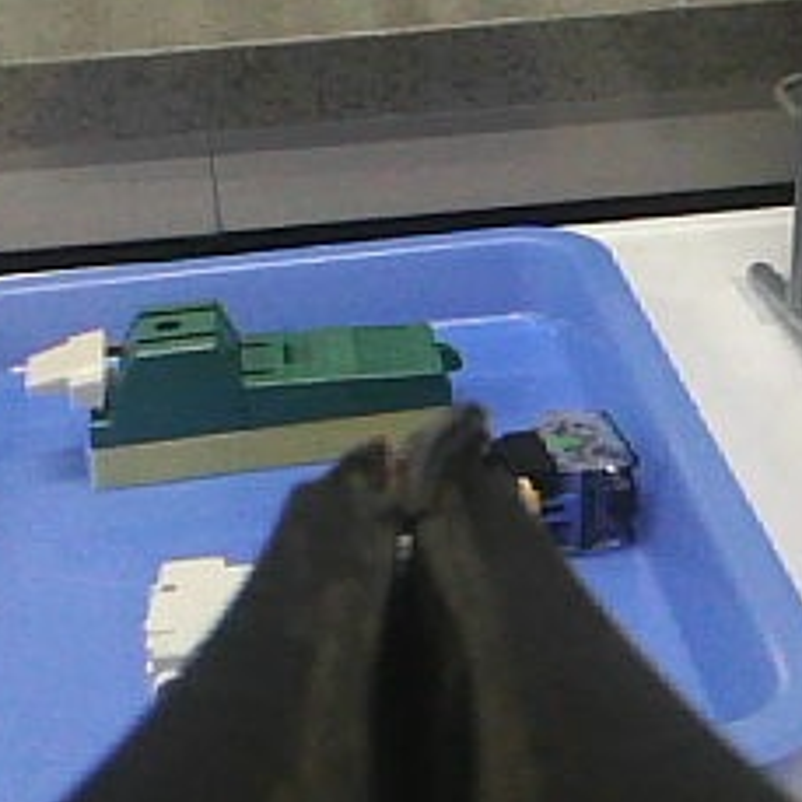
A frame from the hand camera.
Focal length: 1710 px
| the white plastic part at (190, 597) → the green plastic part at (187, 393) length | 0.123 m |
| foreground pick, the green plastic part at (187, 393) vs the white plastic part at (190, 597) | the white plastic part |
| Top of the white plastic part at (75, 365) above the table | 0.043 m |
